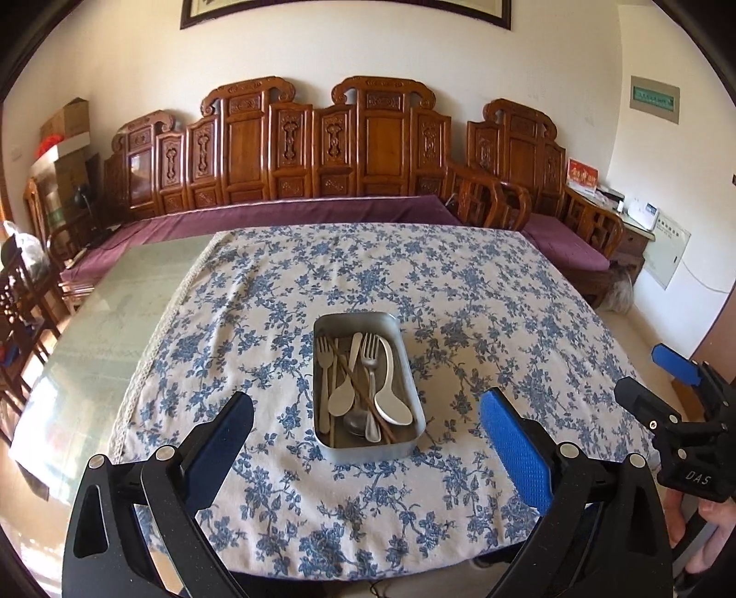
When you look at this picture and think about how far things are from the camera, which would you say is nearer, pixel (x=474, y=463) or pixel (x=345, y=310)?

Pixel (x=474, y=463)

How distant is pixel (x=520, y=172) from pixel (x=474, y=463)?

1601 mm

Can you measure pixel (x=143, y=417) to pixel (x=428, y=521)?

415 mm

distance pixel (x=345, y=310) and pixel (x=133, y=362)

417 mm

